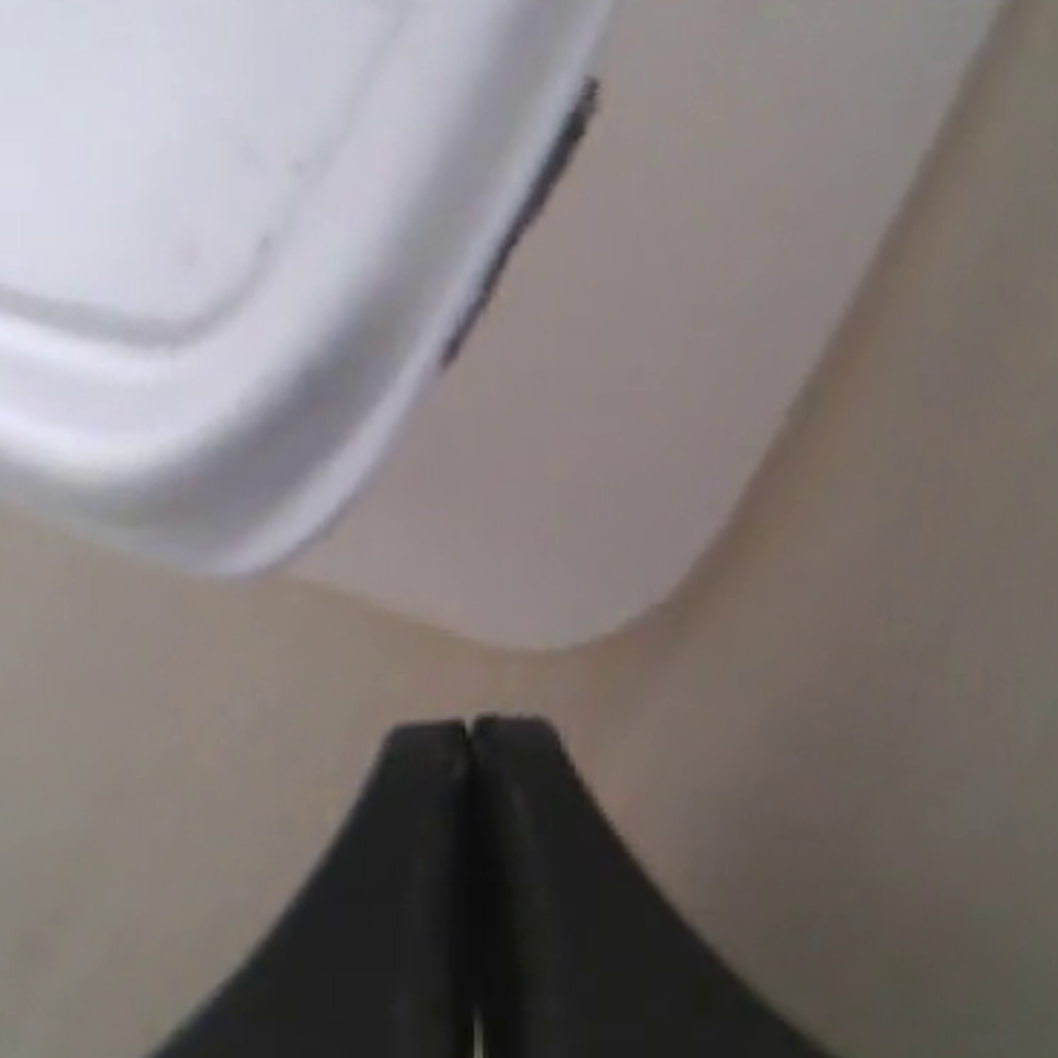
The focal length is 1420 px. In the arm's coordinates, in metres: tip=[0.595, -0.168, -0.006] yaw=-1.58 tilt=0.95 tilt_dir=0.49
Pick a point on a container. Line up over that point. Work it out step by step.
Container: pixel (171, 137)
Where the gripper would land: (638, 873)
Error right in the picture ≈ -0.012 m
Error up in the picture ≈ 0.057 m
Picture right, in the arm's axes = (cos(yaw), sin(yaw)) = (cos(-1.58), sin(-1.58)) = (-0.009, -1.000)
Picture up, in the arm's axes = (-sin(yaw), cos(yaw)) = (1.000, -0.009)
Move = error right · picture right + error up · picture up = -0.012 · (-0.009, -1.000) + 0.057 · (1.000, -0.009) = (0.057, 0.011) m
Goal = tip + move = (0.595, -0.168) + (0.057, 0.011) = (0.652, -0.157) m
Length of the move = √(0.057² + 0.011²) = 0.058 m
Lined up before the move (within 0.02 m)? 0.058 ≥ 0.02, so no
